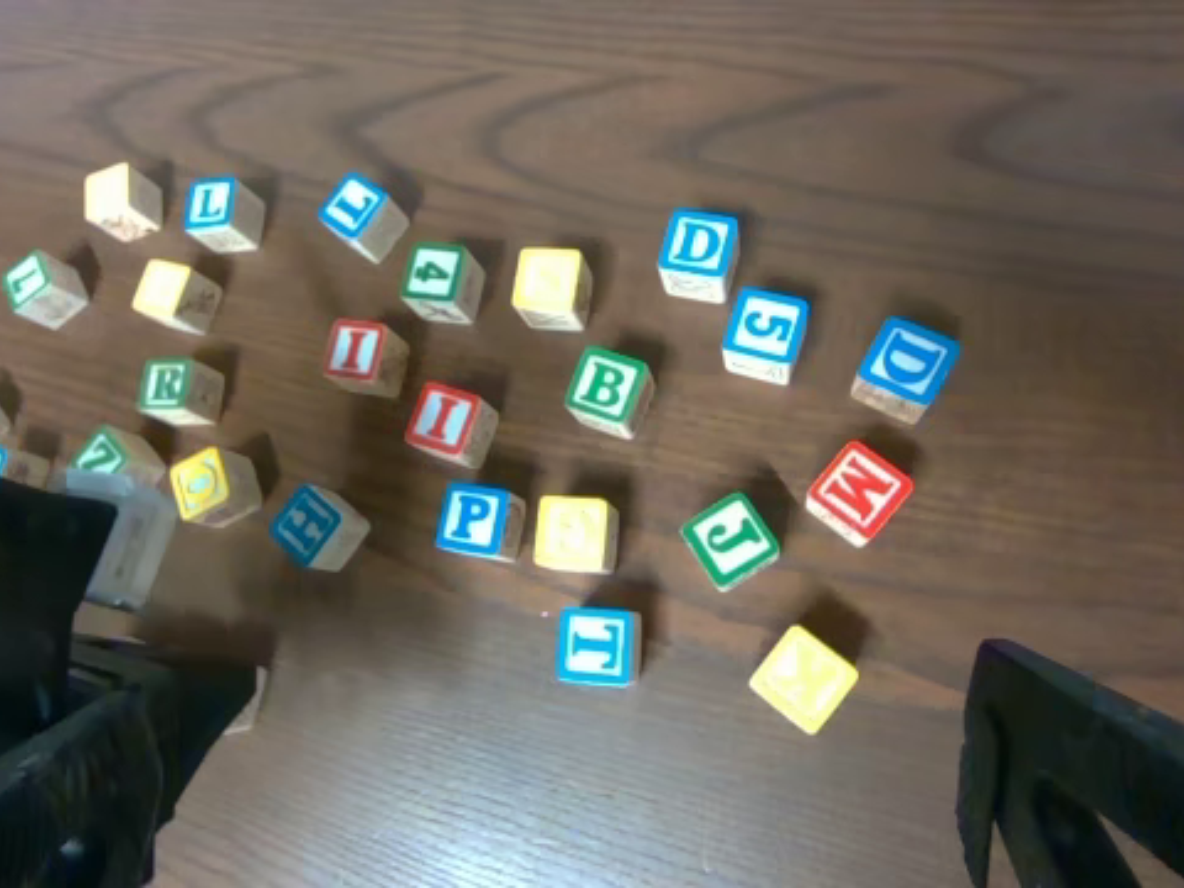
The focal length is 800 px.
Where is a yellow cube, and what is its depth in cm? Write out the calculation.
Pixel: (805, 679)
Edges: (779, 712), (828, 647)
Span in pixels = √((828 - 779)² + (712 - 647)²) = 81 px
Physical span ≈ 3.1 cm
Distance from the camera = focal length · physical span / span in pixels = 800 · 3.1 / 81 = 30.6 cm
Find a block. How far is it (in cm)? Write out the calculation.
Pixel: (854, 497)
Edges: (831, 526), (884, 461)
Span in pixels = √((884 - 831)² + (526 - 461)²) = 84 px
Physical span ≈ 3.3 cm
Distance from the camera = focal length · physical span / span in pixels = 800 · 3.3 / 84 = 31.4 cm
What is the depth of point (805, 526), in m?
0.347
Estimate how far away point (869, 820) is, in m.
0.314
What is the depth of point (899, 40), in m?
0.388
